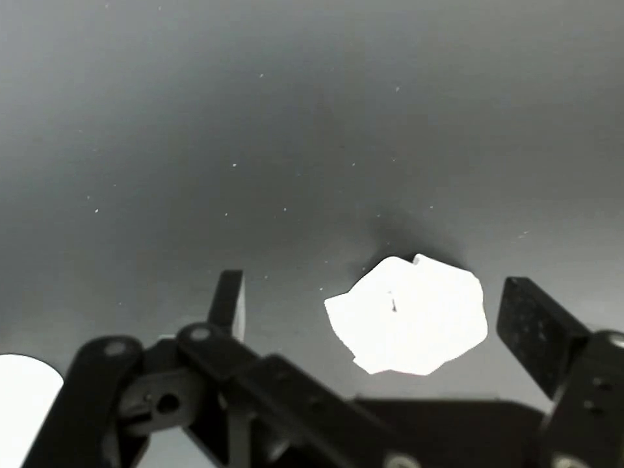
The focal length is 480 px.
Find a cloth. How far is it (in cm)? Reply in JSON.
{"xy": [412, 318], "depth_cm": 46.2}
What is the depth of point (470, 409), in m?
0.09
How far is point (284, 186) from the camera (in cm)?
40.8
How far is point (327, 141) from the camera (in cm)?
39.5
